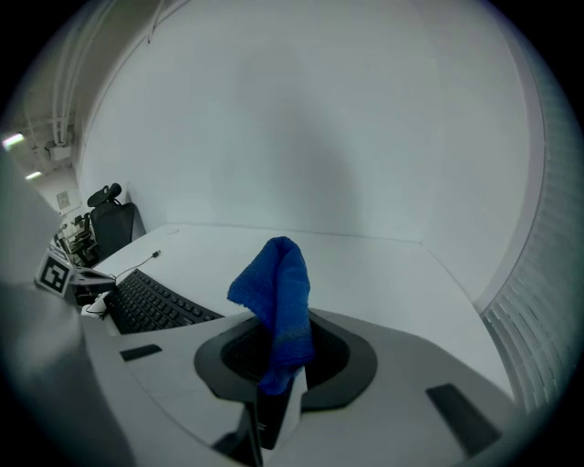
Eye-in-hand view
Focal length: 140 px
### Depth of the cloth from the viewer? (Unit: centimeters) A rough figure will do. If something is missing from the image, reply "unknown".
About 10cm.

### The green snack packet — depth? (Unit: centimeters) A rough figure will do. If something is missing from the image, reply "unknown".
unknown

